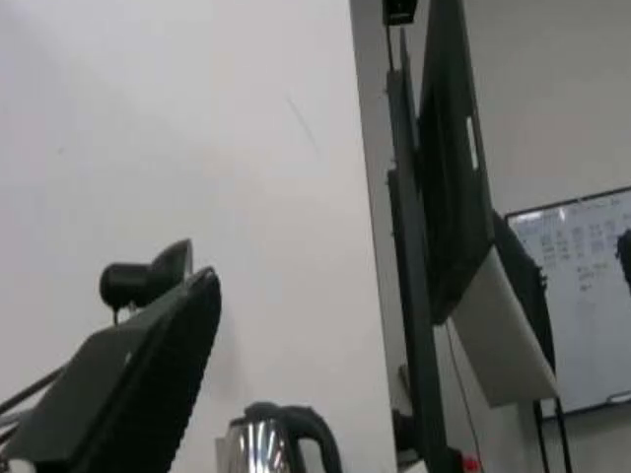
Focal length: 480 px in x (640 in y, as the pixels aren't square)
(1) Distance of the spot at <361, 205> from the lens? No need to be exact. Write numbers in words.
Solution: Three feet.
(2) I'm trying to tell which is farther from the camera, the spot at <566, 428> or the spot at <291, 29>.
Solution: The spot at <566, 428>.
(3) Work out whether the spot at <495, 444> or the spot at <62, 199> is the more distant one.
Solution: The spot at <495, 444>.
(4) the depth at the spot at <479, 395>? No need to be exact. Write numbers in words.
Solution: Nine feet.
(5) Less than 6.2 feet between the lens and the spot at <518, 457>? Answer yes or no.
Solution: No.
